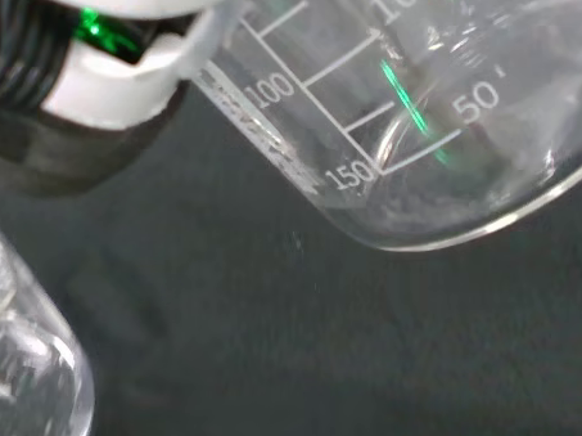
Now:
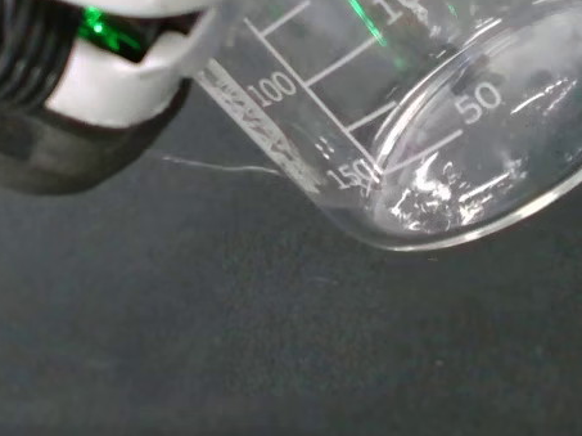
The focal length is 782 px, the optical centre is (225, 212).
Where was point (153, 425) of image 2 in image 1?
[127, 177]
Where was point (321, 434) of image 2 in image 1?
[265, 196]
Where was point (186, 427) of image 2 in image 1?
[157, 181]
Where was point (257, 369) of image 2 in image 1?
[217, 150]
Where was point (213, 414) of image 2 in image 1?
[179, 176]
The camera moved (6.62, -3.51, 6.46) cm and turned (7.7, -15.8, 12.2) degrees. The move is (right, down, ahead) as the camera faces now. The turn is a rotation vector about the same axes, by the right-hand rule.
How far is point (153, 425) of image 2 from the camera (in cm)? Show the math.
Same point in image 1: (127, 177)
Lens distortion: small
With the camera's turn undone = (127, 177) rotated by (-7.7, 15.8, -12.2) degrees = (349, 281)
Disparity in x = 349 - 153 = 196 px
Pixels from centre = 349 - 225 = 124 px
Depth = (focal length · move right - pixels from centre · move ahead) / disparity = (782 · 6.62 - 124 · 6.46) / 196 = (5176.84 - 801.04) / 196 = 4375.8 / 196 = 22.3 cm
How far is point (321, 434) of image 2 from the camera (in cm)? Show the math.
Same point in image 1: (265, 196)
Lens distortion: small
With the camera's turn undone = (265, 196) rotated by (-7.7, 15.8, -12.2) degrees = (497, 271)
Disparity in x = 497 - 321 = 176 px
Pixels from centre = 497 - 225 = 272 px
Depth = (focal length · move right - pixels from centre · move ahead) / disparity = (782 · 6.62 - 272 · 6.46) / 176 = (5176.84 - 1757.12) / 176 = 3419.72 / 176 = 19.4 cm
